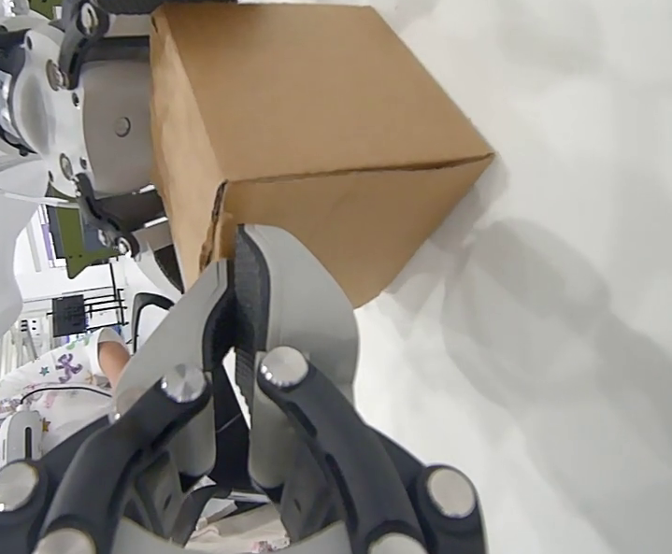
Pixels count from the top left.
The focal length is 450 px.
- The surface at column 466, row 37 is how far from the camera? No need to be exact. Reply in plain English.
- It's about 135 mm away.
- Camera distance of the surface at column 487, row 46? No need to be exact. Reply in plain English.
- 130 mm, roughly.
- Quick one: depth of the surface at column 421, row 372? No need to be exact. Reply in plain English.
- I'd say 189 mm.
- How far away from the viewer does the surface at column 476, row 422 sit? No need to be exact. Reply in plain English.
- Around 167 mm.
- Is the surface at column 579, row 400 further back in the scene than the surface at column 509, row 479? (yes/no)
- no
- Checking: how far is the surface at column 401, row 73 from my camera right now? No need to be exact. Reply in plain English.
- The camera is 143 mm from the surface at column 401, row 73.
